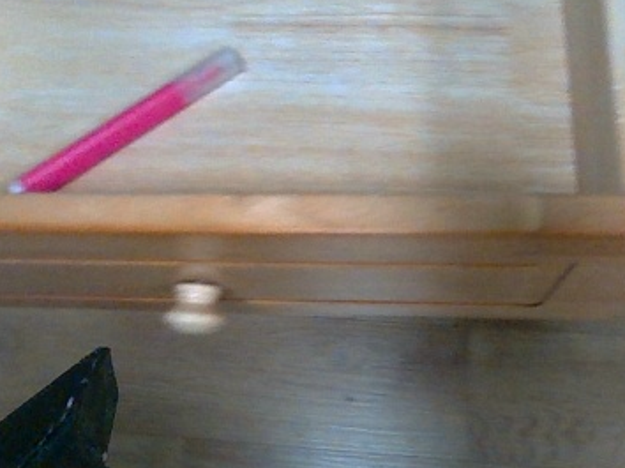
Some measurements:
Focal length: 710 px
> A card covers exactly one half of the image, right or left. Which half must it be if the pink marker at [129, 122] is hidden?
left
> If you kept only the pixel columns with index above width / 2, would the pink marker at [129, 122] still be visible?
no
